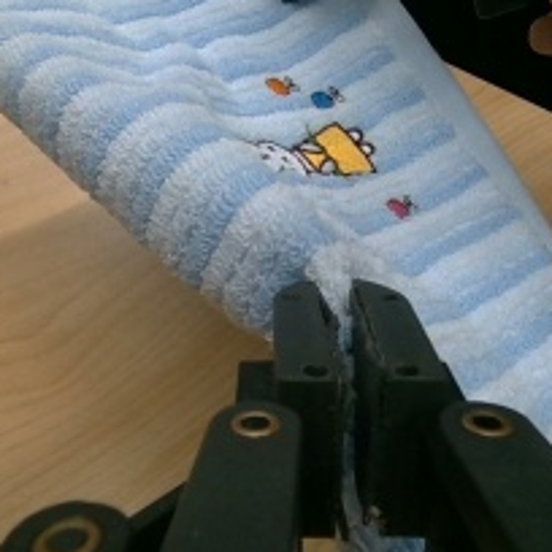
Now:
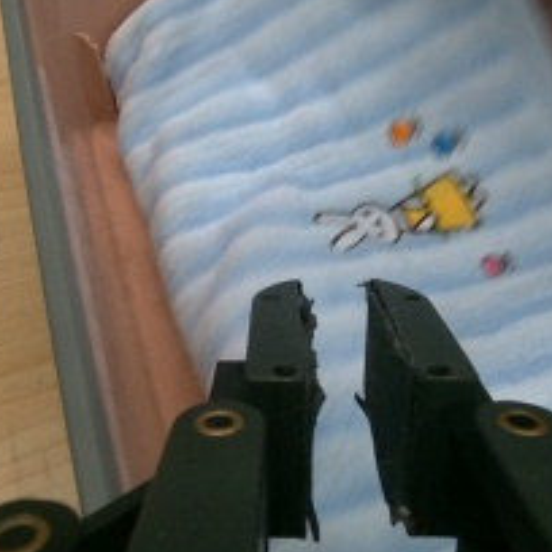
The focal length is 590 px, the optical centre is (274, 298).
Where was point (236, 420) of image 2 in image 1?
on the gripper
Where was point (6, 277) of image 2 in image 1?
out of view
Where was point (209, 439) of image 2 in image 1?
on the gripper
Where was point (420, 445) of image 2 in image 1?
on the gripper
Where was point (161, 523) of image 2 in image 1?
on the gripper
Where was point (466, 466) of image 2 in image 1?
on the gripper
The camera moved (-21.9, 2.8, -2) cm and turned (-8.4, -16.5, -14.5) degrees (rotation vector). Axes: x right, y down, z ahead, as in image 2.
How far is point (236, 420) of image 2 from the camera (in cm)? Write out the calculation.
Match in image 1: it moves with the camera, so can't triangulate
Estimated depth ≈ 7.1 cm
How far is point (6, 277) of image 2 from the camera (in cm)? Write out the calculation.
Match in image 1: out of view, so can't triangulate
Estimated depth ≈ 21.8 cm
